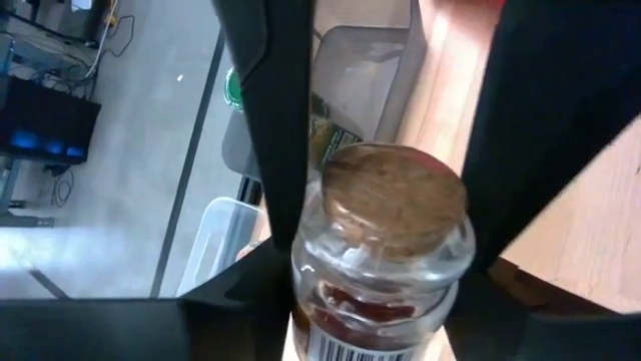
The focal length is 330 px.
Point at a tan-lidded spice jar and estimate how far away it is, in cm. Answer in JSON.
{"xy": [384, 247], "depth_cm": 6.3}
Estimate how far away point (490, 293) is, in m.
0.066
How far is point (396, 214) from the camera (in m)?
0.065
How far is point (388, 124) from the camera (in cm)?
31.2
